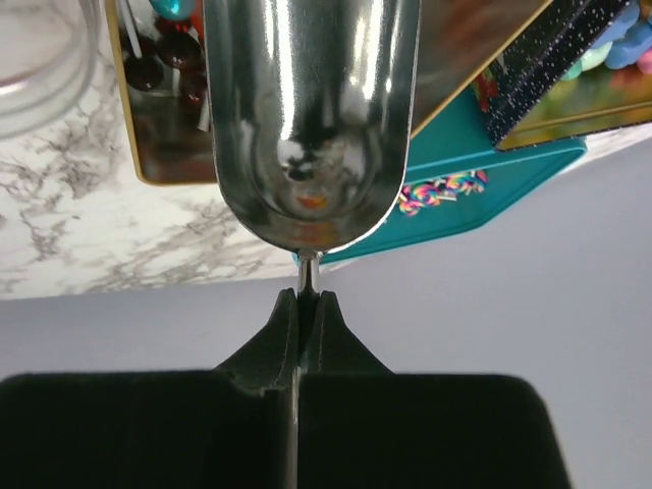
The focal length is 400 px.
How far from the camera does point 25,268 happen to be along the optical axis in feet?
1.222

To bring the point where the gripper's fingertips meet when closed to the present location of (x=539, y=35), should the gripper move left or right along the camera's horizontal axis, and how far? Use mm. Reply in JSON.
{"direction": "right", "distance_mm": 85}

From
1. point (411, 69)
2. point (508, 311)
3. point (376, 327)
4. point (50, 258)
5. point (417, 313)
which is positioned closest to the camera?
point (411, 69)

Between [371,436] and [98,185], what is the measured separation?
279 mm

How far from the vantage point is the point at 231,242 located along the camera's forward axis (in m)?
0.450

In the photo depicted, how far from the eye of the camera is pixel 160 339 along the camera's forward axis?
2.033 feet

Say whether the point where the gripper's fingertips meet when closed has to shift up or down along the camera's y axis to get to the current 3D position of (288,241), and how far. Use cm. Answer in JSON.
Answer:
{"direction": "up", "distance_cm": 2.1}

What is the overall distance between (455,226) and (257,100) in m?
0.321

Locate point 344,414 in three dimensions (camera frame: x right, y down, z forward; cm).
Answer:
(0.1, 1.4, 3.2)

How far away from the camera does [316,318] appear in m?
0.113

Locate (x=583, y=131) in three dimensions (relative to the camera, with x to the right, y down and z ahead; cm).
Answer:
(13.7, -6.2, 21.3)

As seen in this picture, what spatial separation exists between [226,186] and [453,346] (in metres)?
0.580

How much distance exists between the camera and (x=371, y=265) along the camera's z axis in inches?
29.27

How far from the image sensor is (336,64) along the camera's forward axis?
10.4 centimetres

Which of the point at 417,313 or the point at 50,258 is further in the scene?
the point at 417,313

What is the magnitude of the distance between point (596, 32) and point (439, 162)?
9.3 cm

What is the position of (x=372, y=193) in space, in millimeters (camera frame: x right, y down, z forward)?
(13, -16, 121)

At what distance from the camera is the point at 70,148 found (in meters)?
0.212

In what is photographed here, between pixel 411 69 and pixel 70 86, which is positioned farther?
pixel 70 86

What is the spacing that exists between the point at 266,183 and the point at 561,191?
50.9cm

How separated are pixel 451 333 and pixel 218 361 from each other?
15.13 inches

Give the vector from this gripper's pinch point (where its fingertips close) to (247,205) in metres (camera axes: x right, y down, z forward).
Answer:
(-0.018, -0.032, -0.030)

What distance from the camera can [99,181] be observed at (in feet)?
0.828

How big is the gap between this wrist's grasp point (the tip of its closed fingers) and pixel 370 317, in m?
0.613

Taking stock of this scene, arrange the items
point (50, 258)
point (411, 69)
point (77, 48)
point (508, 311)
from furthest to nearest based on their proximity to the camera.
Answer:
point (508, 311), point (50, 258), point (77, 48), point (411, 69)

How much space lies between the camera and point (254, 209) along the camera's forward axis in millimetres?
119

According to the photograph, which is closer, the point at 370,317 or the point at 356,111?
the point at 356,111
